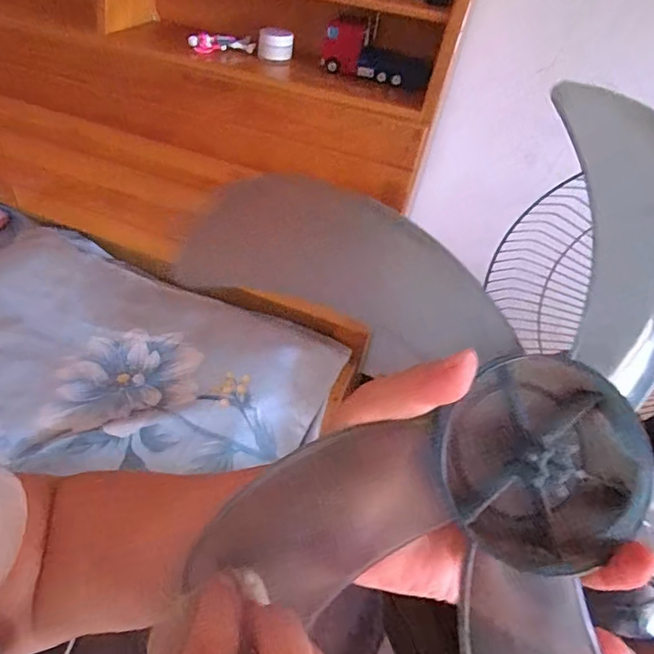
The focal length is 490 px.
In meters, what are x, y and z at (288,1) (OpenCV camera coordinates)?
(-0.056, -0.472, 0.653)

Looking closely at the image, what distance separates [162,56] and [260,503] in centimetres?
74.1

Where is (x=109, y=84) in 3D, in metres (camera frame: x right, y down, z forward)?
(-0.344, -0.381, 0.699)

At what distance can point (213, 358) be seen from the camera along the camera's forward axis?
744 mm

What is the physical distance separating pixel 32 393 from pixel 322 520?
1.927 ft

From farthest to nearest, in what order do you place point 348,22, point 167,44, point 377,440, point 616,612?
1. point 167,44
2. point 348,22
3. point 616,612
4. point 377,440

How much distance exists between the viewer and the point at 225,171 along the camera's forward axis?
755mm

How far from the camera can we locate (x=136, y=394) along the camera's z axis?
2.276 ft

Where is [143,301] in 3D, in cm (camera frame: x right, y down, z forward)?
(-31.6, -4.5, 81.0)

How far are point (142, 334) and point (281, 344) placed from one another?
22.1cm

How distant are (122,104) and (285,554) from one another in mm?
726

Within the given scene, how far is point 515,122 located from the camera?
0.788 m

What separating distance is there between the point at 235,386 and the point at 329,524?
0.495 m

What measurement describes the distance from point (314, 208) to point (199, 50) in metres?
0.306

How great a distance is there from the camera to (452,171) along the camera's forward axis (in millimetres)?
839

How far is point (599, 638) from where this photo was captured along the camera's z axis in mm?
227

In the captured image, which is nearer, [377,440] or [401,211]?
[377,440]

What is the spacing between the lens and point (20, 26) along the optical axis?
2.452ft

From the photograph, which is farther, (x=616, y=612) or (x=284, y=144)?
(x=284, y=144)

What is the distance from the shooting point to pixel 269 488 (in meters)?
0.234

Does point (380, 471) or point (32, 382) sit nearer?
point (380, 471)

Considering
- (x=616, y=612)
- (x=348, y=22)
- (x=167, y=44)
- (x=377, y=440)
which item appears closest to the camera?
(x=377, y=440)

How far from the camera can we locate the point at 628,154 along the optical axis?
24.4 cm
